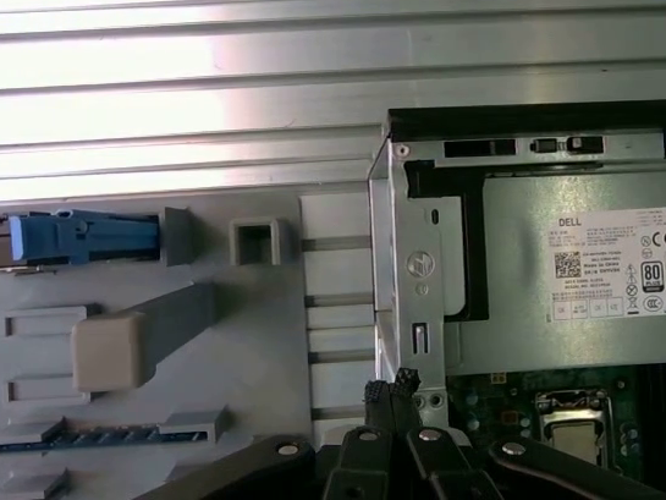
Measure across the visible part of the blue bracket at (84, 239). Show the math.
Actual size ≈ 2.4 cm
Endpoints: (84, 210), (84, 263)
Size in pixels = 263 - 210 = 53 px
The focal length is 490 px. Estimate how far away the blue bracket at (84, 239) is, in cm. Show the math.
Distance = focal length × actual size / size in pixels = 490 × 2.4 / 53 = 22.2 cm
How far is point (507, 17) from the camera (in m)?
0.351
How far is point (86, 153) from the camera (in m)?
0.341
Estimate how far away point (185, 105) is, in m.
0.343
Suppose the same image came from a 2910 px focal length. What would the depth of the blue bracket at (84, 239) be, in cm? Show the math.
Distance = focal length × actual size / size in pixels = 2910 × 2.4 / 53 = 131.8 cm
